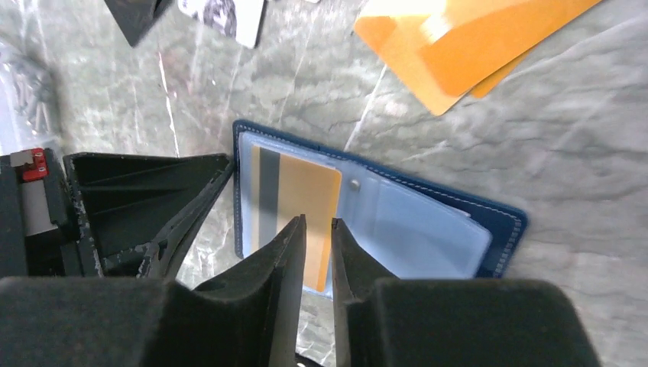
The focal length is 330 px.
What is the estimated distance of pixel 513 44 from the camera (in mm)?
117

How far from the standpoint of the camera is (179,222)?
0.496 feet

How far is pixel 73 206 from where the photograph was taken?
13.4 centimetres

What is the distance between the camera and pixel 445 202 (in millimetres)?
155

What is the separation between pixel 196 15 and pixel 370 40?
0.10 m

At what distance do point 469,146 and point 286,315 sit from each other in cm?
10.2

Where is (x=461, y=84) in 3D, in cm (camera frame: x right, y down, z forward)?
(5.2, -3.8, 12.9)

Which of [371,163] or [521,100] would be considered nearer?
[521,100]

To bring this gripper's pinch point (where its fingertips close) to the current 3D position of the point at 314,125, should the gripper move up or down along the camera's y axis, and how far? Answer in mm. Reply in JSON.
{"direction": "up", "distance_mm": 48}

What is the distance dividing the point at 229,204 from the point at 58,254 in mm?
112

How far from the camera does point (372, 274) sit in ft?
0.27

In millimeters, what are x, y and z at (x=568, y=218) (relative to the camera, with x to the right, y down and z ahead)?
(97, 15, 134)

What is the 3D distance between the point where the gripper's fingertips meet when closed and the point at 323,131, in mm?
50

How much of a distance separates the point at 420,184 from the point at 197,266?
21.4cm

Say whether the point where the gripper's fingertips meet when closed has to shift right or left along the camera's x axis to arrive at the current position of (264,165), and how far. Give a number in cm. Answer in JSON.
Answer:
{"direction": "left", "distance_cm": 3.1}

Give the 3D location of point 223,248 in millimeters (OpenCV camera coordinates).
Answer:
(-82, 51, 255)

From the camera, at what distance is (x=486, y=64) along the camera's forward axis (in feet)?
0.40

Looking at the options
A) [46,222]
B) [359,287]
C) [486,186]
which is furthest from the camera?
[486,186]

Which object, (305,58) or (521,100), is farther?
(305,58)

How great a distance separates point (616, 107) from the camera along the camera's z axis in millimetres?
113

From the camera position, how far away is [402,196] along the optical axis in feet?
0.53

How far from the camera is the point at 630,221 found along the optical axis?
125 millimetres

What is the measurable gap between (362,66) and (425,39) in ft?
0.10

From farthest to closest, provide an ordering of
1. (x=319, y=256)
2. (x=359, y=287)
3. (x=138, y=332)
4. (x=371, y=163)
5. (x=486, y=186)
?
1. (x=319, y=256)
2. (x=371, y=163)
3. (x=486, y=186)
4. (x=359, y=287)
5. (x=138, y=332)

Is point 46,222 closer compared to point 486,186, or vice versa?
point 46,222

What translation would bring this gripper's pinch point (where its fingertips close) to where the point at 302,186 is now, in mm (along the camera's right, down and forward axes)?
(-10, -16, 35)
